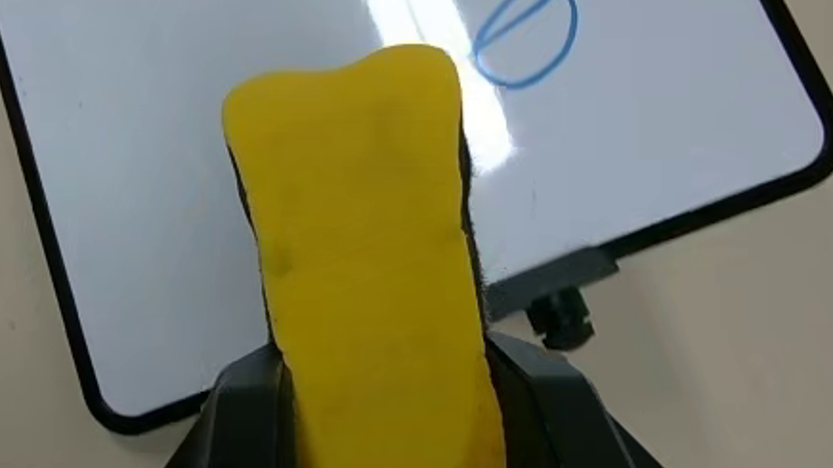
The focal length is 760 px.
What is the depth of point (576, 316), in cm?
18.3
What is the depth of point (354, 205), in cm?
9.6
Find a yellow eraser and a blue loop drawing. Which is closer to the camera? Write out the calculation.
Yellow eraser: pixel (346, 155), depth: about 9.9 cm
Blue loop drawing: pixel (490, 31), depth: about 19.7 cm
Compare the depths: 9.9 < 19.7
Closer to the camera: yellow eraser
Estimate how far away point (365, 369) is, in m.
0.09
